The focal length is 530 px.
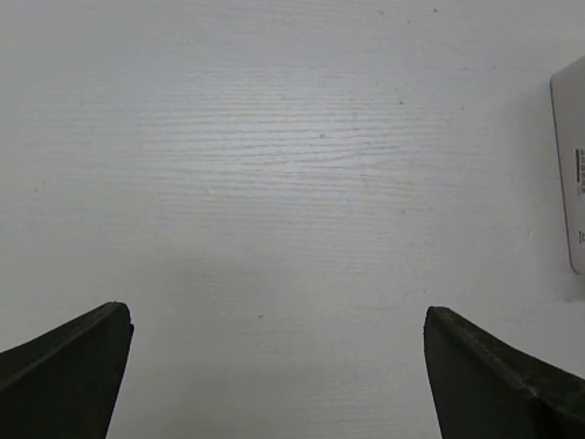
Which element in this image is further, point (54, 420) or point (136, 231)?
point (136, 231)

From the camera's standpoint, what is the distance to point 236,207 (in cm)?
34.7

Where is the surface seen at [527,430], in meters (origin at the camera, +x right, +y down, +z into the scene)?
(0.037, 0.033, 0.080)

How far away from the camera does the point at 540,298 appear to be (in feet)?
1.191

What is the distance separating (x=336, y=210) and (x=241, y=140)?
77 mm

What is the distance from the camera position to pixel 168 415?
0.334 meters

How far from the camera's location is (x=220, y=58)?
0.353 meters

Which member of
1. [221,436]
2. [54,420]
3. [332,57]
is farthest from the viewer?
[332,57]

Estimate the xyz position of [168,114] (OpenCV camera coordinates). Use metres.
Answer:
(-0.080, -0.067, 0.347)

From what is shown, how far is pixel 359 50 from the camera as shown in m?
0.362

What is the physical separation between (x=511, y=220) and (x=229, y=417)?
0.760ft

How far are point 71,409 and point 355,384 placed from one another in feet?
0.859

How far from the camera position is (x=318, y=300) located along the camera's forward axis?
0.348 meters

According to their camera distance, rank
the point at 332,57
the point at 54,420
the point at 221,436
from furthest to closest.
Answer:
the point at 332,57 → the point at 221,436 → the point at 54,420

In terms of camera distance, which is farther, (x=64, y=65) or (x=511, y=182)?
(x=511, y=182)

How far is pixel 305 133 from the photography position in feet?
1.165

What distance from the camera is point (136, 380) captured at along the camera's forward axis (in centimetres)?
33.4

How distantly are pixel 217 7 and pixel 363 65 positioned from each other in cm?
10.3

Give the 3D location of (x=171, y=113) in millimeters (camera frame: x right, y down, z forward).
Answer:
(-78, -68, 347)

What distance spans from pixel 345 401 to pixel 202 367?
0.097 m

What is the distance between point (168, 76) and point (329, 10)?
4.54 inches

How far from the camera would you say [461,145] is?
1.197 ft

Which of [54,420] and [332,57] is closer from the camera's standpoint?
[54,420]
